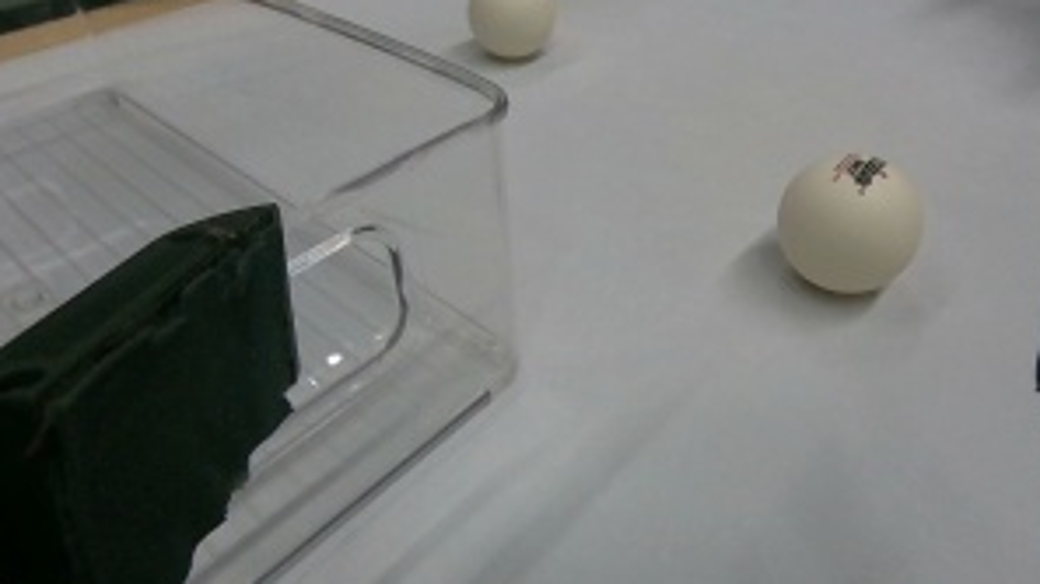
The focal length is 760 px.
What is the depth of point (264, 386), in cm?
8.2
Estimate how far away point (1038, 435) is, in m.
0.182
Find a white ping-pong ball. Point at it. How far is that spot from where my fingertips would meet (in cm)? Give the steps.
Where the fingertips would meet: pixel (664, 254), depth ~ 11.2 cm
White ping-pong ball: pixel (849, 218), depth ~ 20.1 cm
Ahead = object depth - fingertip depth = 20.1 - 11.2 = 8.9 cm
Right of the fingertips ~ 5.8 cm
Down from the fingertips ~ -0.4 cm
Straight-line distance = sqrt(ahead**2 + right**2 + down**2) = sqrt(8.9**2 + 5.8**2 + (-0.4)**2) = 10.6 cm
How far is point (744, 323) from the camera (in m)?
0.213
